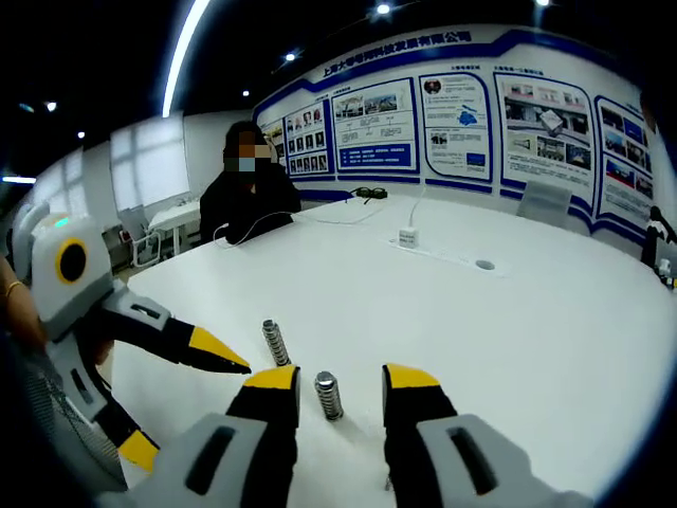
What's the camera's distance to the spot at (x=197, y=215), in m?
The depth is 1.63 meters.

Between the spot at (x=408, y=359) and the person at pixel (x=249, y=180), what's the distance, in m?
It comes to 0.65 meters.

The sprung pin at pixel (x=329, y=395) or the person at pixel (x=249, y=180), farther from camera?
The more distant is the person.

Find the depth of the spot at (x=327, y=114). I need it in m.
It's roughly 2.52 meters from the lens.

Is the spot at (x=491, y=417) less than 0.3 meters out from the lens?
yep

What's the length of the vector from the sprung pin at pixel (x=329, y=395) to the spot at (x=308, y=76), in m?
Straight line: 3.67 meters.

